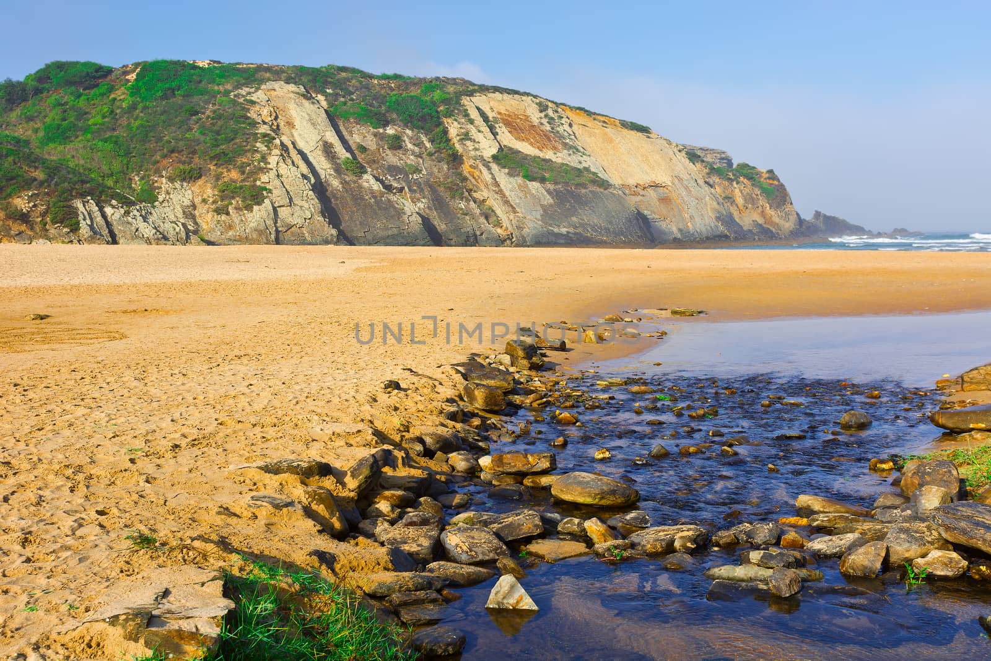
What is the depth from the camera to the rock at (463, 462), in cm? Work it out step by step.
Edges: (447, 462), (477, 462)
Physical size across the line of sight ≈ 31.5 cm
Size in the image = 477 − 447 = 30 px
Focal length ≈ 680 px
Distance from the camera = focal length × physical size ÷ size in the image = 680 × 31.5 ÷ 30 = 714.0 cm
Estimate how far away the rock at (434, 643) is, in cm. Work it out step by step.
Edges: (410, 643), (465, 638)
Physical size across the line of sight ≈ 31.5 cm
Size in the image = √((465 − 410)² + (643 − 638)²) = 55 px
Distance from the camera = focal length × physical size ÷ size in the image = 680 × 31.5 ÷ 55 = 389.5 cm
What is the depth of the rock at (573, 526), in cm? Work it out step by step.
Edges: (556, 527), (586, 531)
Physical size across the line of sight ≈ 23.9 cm
Size in the image = √((586 − 556)² + (531 − 527)²) = 30 px
Distance from the camera = focal length × physical size ÷ size in the image = 680 × 23.9 ÷ 30 = 541.7 cm
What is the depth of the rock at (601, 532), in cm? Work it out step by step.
Edges: (587, 519), (607, 542)
Physical size across the line of sight ≈ 23.8 cm
Size in the image = √((607 − 587)² + (542 − 519)²) = 30 px
Distance from the camera = focal length × physical size ÷ size in the image = 680 × 23.8 ÷ 30 = 539.5 cm
